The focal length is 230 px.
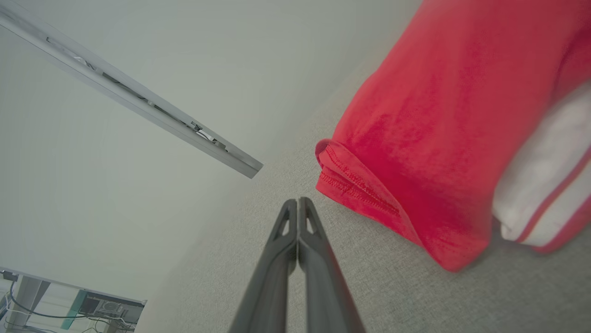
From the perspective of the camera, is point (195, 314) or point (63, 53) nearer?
point (195, 314)

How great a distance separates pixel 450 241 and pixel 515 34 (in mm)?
123

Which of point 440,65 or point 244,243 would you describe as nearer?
point 440,65

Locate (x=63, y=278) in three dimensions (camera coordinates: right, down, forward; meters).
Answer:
(-1.088, 0.440, 1.023)

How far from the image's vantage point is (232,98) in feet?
2.170

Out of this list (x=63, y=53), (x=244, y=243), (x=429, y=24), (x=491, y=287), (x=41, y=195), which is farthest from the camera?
(x=41, y=195)

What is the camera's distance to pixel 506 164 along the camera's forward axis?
0.369ft

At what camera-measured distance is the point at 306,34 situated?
582 millimetres

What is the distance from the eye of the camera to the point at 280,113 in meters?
0.709

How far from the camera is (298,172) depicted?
0.340m

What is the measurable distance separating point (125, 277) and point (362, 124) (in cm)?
135.7

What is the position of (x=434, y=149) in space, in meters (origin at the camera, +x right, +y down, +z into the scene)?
(0.085, -0.022, 0.139)

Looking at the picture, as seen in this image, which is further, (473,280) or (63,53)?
(63,53)

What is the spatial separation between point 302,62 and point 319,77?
6.5 centimetres

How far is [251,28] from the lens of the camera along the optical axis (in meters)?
0.559

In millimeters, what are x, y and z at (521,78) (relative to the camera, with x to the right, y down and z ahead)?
(120, -56, 116)

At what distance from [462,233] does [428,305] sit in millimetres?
55

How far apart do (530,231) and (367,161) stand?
4.03 inches

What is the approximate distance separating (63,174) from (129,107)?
0.352 m

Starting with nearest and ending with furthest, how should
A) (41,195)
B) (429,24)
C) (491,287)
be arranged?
(491,287), (429,24), (41,195)

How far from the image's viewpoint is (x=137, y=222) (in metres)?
0.887

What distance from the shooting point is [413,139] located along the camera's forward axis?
15.3 centimetres

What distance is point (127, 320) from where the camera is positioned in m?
1.648
